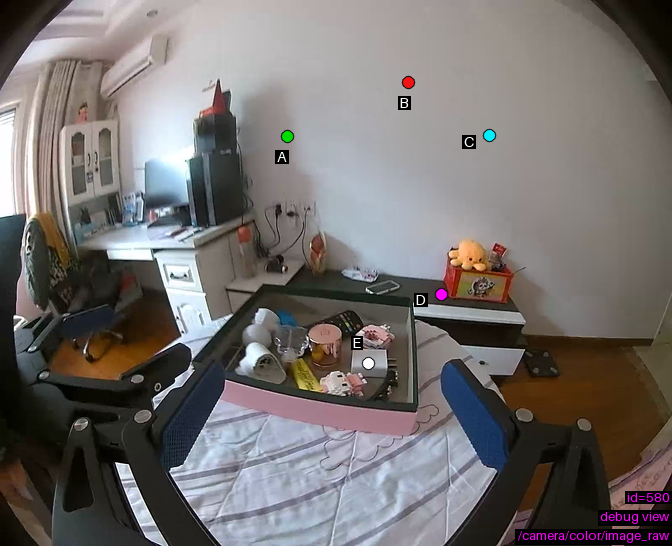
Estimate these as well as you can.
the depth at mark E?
33.5 cm.
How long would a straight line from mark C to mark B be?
48.1 cm.
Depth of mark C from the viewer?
94.8 cm.
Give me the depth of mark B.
94.0 cm.
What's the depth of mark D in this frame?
118.6 cm.
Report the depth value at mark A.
119.4 cm.
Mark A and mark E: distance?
127.7 cm.
